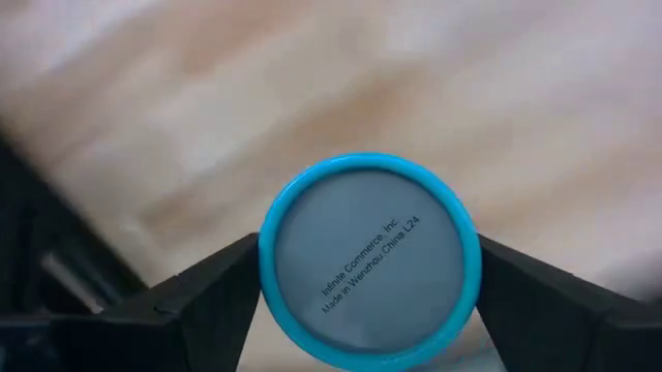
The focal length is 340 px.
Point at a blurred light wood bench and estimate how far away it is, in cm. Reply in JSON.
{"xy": [310, 83], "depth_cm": 17.6}
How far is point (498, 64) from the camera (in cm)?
16.7
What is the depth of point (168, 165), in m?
0.20
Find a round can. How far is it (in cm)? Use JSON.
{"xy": [369, 257], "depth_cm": 9.7}
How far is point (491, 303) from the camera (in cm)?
8.9
